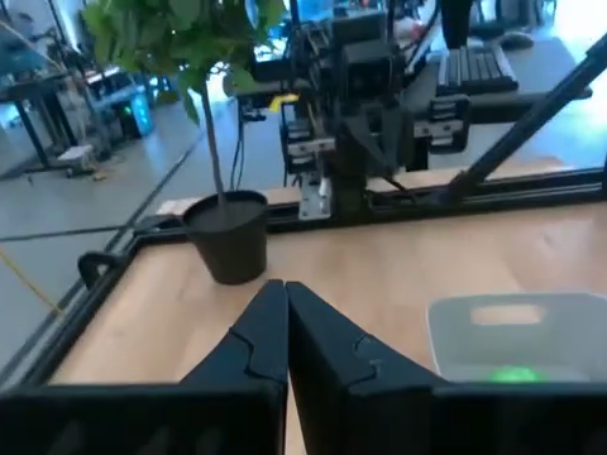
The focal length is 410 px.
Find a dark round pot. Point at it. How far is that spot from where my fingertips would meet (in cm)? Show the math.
Where the fingertips would meet: at (289, 303), depth ≈ 11.0 cm
Dark round pot: at (226, 233), depth ≈ 51.6 cm
Forward = object depth - fingertip depth = 51.6 - 11.0 = 40.6 cm
Right of the fingertips ≈ -4.0 cm
Down from the fingertips ≈ -1.7 cm
Total distance = √(forward² + right² + down²) = √(40.6² + (-4.0)² + (-1.7)²) = 40.8 cm
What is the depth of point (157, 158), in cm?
414.7
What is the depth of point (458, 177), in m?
0.587
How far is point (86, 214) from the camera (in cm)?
321.5
